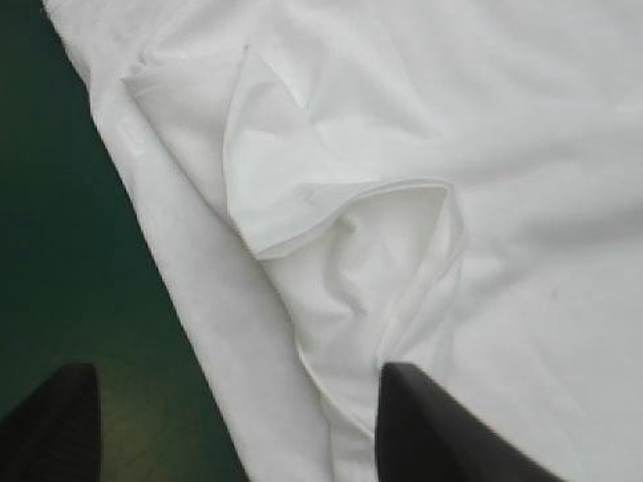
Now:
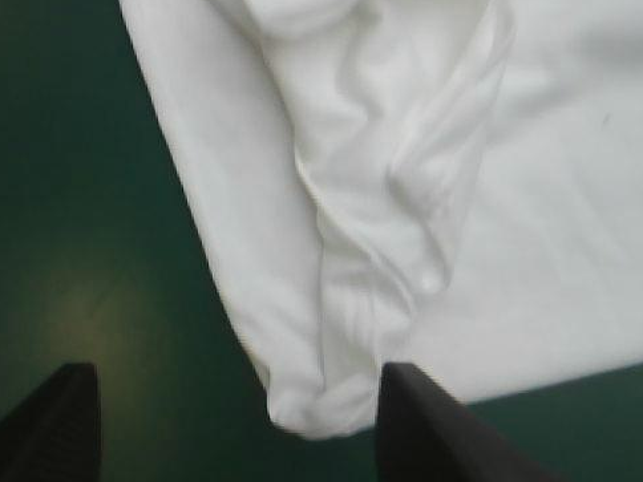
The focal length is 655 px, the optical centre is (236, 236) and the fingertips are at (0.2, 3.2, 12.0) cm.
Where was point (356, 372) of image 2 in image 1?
out of view
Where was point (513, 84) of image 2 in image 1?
[471, 271]
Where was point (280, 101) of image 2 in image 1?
[278, 298]
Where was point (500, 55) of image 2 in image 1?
[456, 253]
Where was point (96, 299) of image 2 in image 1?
[141, 480]
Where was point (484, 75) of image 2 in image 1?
[445, 271]
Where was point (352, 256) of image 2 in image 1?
[354, 436]
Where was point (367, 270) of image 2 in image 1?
[368, 447]
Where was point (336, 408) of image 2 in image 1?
out of view
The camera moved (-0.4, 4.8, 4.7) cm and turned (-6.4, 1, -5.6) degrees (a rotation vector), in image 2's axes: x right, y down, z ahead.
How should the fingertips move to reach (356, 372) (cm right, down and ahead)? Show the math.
In image 1: out of view, so can't triangulate
Depth by eye ≈ 23.4 cm
Right of the camera = (x − centre x) × depth / focal length = (356 − 236) × 23.4 / 655 = 4.3 cm
Down from the camera = (y − centre y) × depth / focal length = (372 − 236) × 23.4 / 655 = 4.9 cm
Offset = (right, down, depth) − fingertips = (4.3, 4.9, 23.4) − (0.2, 3.2, 12.0) = (4.1, 1.7, 11.4) cm
Between the fingers? no
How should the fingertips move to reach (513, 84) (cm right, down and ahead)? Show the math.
In image 1: (471, 271)
Lens distortion: small
With the camera's turn undone = (471, 271) rotated by (6.4, -1, 5.6) degrees = (457, 220)
Parallax in y = 220 − 84 = 136 px
Pixels from centre = 220 − 236 = -16 px
Depth = (focal length × move down − pixels from centre × move ahead) / parallax = (655 × 4.8 − (-16) × 4.7) / 136 = (3144 − (-75.2)) / 136 = 3219.2 / 136 = 23.7 cm
Right of the camera = (x − centre x) × depth / focal length = (513 − 236) × 23.7 / 655 = 10.0 cm
Down from the camera = (y − centre y) × depth / focal length = (84 − 236) × 23.7 / 655 = -5.5 cm
Offset = (right, down, depth) − fingertips = (10.0, -5.5, 23.7) − (0.2, 3.2, 12.0) = (9.8, -8.7, 11.7) cm
Between the fingers? no
